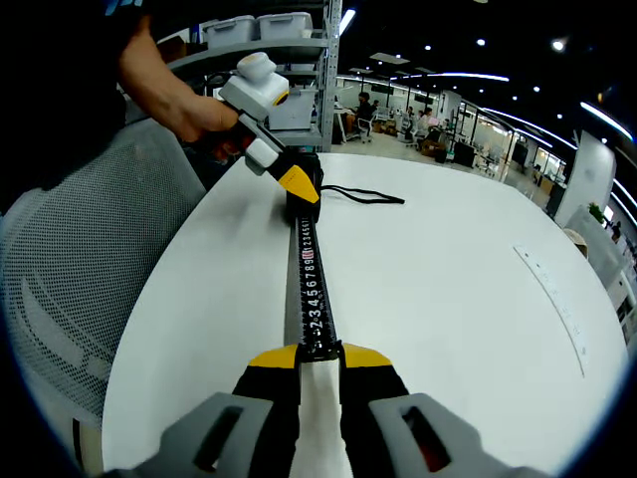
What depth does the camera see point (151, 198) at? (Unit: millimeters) 247
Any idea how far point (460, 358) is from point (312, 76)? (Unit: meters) 2.437
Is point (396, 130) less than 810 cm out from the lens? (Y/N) Y
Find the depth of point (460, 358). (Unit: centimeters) 13.8
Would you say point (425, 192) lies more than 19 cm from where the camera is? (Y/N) Y
